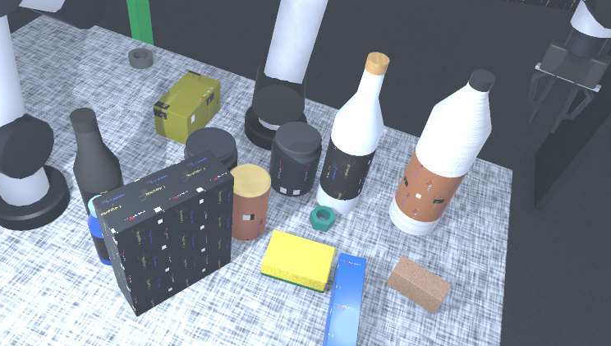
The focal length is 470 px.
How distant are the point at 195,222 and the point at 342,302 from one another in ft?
0.781

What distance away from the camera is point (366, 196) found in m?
0.868

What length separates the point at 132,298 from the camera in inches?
24.34

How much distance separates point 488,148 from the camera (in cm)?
231.7

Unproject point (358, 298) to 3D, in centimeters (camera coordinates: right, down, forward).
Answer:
(7.6, 18.0, 67.2)

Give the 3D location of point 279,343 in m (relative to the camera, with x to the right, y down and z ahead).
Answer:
(-0.036, 0.241, 0.661)

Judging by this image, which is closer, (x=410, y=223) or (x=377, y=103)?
(x=377, y=103)

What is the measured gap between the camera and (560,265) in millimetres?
1892

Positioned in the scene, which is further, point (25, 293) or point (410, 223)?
point (410, 223)

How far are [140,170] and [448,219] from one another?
0.563 metres

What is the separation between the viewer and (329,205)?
2.686 ft

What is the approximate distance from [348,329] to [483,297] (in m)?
0.259

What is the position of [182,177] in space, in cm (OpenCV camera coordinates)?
(-15.1, 0.5, 57.4)

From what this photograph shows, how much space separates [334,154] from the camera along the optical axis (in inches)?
29.15

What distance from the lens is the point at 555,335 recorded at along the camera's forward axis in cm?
168.0

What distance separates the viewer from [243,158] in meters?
0.889

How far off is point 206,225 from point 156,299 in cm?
14.1

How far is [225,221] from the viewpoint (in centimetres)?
64.4

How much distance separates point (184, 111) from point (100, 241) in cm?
29.1

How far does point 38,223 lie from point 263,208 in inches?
13.64
